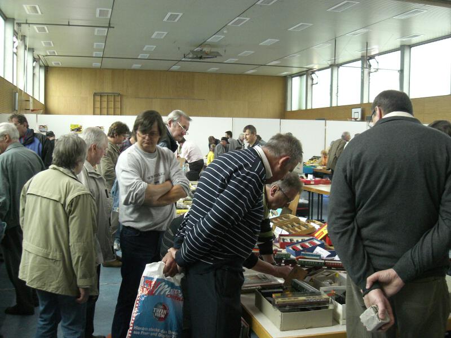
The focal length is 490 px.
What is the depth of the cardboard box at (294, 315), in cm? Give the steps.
Endpoints: (255, 306), (333, 323)
True size: about 39.8 cm
Apparent size = sqrt((333 - 255)^2 + (323 - 306)^2) = 80 px
Distance = focal length * true size / apparent size = 490 * 39.8 / 80 = 243.8 cm
